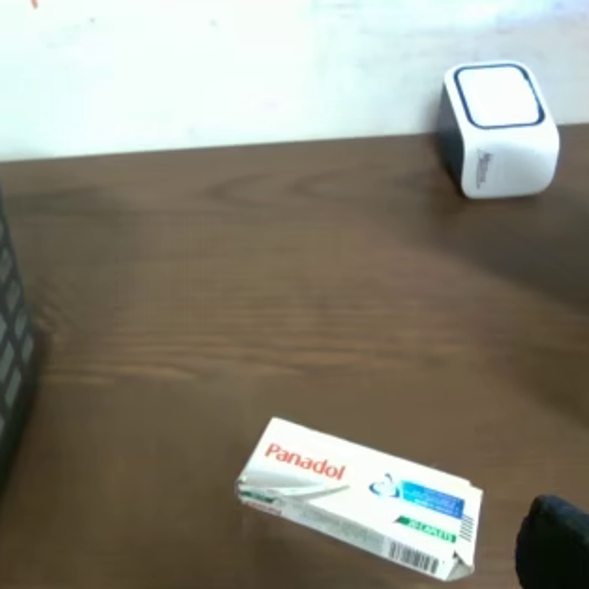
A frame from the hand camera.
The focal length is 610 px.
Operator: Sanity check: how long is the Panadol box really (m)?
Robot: 0.127 m
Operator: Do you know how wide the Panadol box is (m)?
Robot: 0.054 m
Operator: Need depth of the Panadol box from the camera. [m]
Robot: 0.328 m
